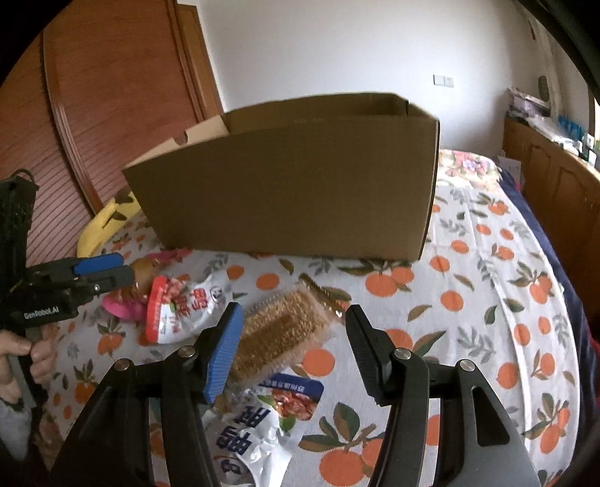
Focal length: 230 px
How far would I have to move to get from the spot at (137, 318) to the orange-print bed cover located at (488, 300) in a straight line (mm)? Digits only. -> 317
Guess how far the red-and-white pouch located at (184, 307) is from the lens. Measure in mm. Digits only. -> 180
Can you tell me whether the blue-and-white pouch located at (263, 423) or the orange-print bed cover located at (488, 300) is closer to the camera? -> blue-and-white pouch
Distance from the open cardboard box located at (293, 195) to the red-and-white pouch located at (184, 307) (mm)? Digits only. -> 132
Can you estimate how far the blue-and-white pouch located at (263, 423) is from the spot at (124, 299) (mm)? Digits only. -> 185
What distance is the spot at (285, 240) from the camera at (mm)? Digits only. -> 209
